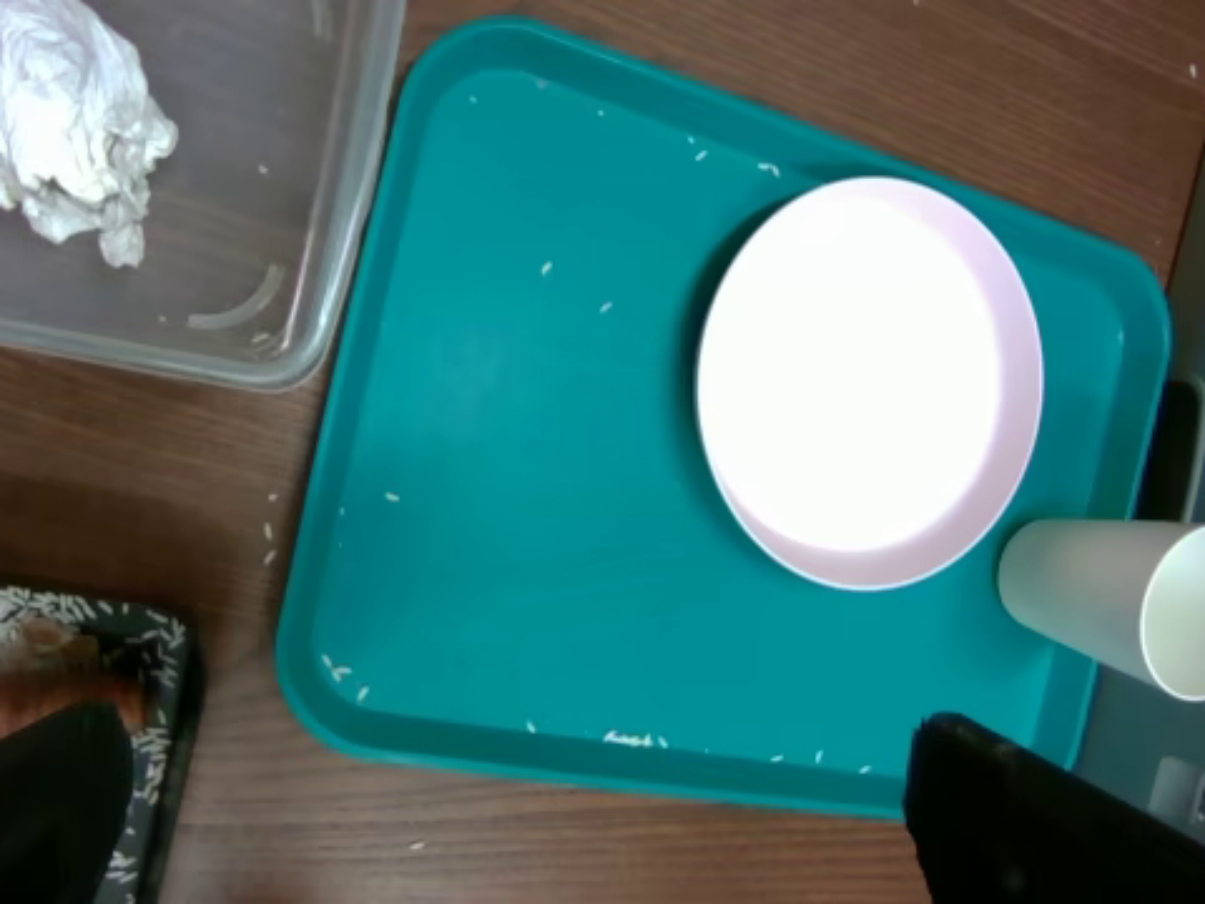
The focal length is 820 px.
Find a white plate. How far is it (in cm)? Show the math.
Location: (867, 352)
Edge pixels: (869, 179), (869, 588)
Apparent size = 588 − 179 = 409 px
Physical size ≈ 18.8 cm
Distance from the camera = focal length × physical size ÷ apparent size = 820 × 18.8 ÷ 409 = 37.7 cm
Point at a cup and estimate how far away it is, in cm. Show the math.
Location: (1148, 591)
Edge pixels: (1132, 677), (1138, 524)
Apparent size = √((1138 − 1132)² + (677 − 524)²) = 153 px
Physical size ≈ 6.7 cm
Distance from the camera = focal length × physical size ÷ apparent size = 820 × 6.7 ÷ 153 = 35.9 cm
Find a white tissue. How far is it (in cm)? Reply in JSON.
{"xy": [64, 139], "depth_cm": 25.7}
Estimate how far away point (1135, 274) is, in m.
0.413
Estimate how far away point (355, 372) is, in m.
0.320
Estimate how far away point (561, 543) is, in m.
0.354
